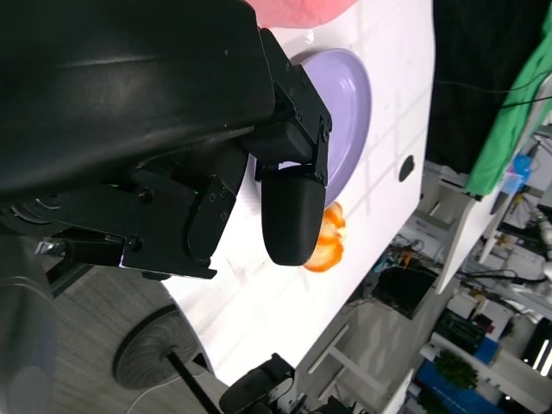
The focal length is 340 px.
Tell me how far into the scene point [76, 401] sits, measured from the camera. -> 1195 millimetres
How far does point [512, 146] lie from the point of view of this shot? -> 920 millimetres
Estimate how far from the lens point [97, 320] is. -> 1117 millimetres
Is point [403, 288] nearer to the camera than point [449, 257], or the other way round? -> Point [449, 257]
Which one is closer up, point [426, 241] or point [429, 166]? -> Point [429, 166]
